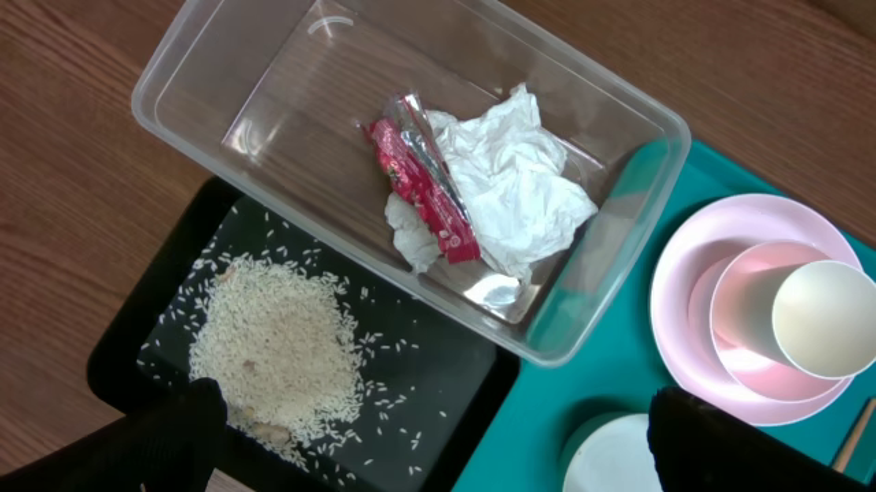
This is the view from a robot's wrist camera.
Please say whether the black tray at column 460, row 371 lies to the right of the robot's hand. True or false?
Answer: true
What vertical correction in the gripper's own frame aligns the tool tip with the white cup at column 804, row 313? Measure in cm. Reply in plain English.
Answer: Move 9.2 centimetres down.
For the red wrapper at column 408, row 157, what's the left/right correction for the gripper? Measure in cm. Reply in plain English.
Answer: That's 2.3 centimetres left.
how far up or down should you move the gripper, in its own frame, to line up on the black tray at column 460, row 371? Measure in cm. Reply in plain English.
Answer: Shift 17.9 centimetres down.
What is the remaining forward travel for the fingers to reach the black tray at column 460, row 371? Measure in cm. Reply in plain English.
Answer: Close to 21.2 centimetres.
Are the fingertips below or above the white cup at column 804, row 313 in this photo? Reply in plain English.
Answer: The fingertips appear below the white cup at column 804, row 313 in the photo.
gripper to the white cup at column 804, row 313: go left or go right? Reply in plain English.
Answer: Hmm, right.
